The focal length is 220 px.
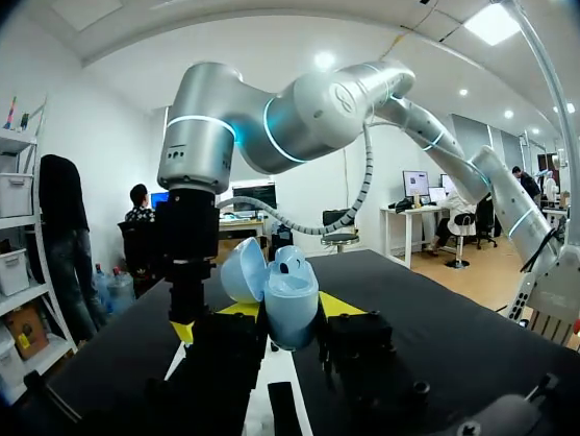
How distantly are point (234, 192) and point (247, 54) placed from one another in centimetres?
172.6

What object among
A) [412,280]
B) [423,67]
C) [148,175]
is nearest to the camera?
[412,280]

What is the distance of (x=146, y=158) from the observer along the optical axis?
2.618 meters

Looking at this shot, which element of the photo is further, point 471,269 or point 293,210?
point 293,210

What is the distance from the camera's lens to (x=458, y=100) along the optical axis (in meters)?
2.443

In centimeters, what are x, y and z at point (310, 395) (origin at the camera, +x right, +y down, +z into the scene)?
(2.1, 18.4, 17.1)

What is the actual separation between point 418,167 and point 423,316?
327.7 cm

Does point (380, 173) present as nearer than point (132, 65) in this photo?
No

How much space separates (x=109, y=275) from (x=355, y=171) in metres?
3.157

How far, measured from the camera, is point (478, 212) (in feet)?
7.437

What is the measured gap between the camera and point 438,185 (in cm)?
298.6

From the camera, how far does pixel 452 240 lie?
2775 mm

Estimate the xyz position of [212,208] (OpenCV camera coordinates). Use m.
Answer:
(-0.093, -0.012, 0.254)

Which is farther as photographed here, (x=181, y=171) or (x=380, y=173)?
(x=380, y=173)

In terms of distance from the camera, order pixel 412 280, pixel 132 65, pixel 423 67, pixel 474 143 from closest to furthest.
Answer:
pixel 412 280 < pixel 132 65 < pixel 423 67 < pixel 474 143

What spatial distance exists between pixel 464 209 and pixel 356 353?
2.725 meters

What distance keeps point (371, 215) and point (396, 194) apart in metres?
0.498

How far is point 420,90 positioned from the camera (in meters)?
2.389

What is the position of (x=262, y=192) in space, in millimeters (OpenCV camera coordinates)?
(-351, -330, 2819)

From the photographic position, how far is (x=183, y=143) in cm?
21.7

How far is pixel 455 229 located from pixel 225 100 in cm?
269.4

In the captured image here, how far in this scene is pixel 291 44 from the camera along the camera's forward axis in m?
1.662

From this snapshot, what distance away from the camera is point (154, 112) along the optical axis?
264.0 centimetres
